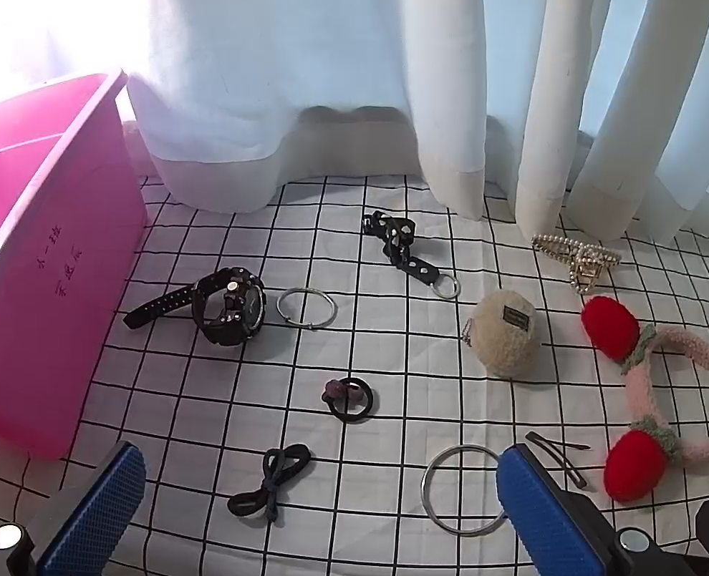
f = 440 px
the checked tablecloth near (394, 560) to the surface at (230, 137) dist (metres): 0.40
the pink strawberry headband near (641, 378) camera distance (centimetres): 33
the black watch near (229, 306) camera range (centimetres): 34
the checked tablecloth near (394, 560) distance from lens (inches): 11
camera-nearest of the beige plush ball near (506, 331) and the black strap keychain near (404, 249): beige plush ball
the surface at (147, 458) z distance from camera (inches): 12
